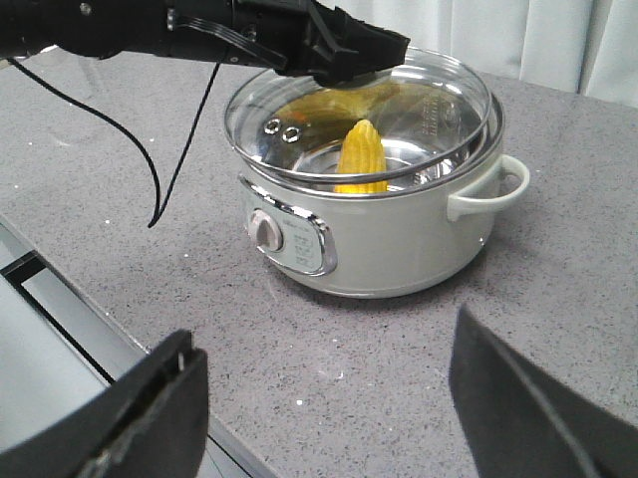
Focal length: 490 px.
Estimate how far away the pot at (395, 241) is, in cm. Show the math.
True size ~ 22.1 cm
Edges: (244, 197), (508, 155)
Size in pixels = sqrt((508 - 244)**2 + (197 - 155)**2) = 267 px
Depth = focal length * true size / size in pixels = 490 * 22.1 / 267 = 40.6 cm
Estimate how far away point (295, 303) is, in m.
0.464
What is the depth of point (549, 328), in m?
0.416
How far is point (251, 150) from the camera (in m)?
0.431
